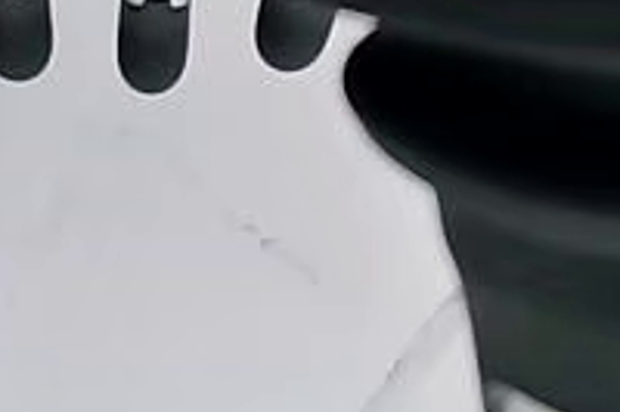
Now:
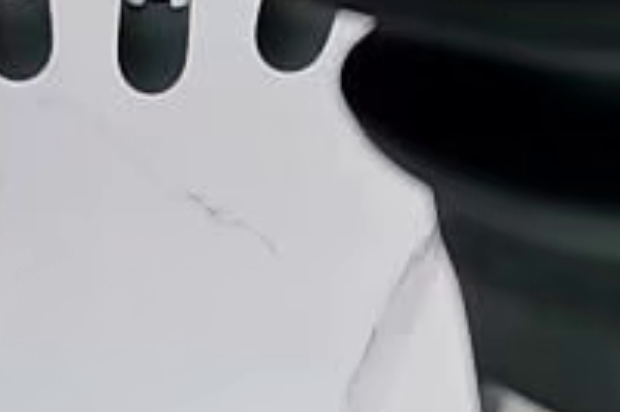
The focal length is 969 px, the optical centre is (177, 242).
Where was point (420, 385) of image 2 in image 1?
[431, 410]
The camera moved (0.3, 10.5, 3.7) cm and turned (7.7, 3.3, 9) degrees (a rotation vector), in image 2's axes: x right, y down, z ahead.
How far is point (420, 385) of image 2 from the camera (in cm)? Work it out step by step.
Same point in image 1: (431, 410)
Lens distortion: small
With the camera's turn undone = (431, 410) rotated by (-7.7, -3.3, -9) degrees = (413, 505)
Shift in y = 505 - 385 = 120 px
Pixels from centre = 505 - 242 = 263 px
Depth = (focal length * move down - pixels from centre * move ahead) / shift = (969 * 10.5 - 263 * 3.7) / 120 = (10174.5 - 973.1) / 120 = 9201.4 / 120 = 76.7 cm
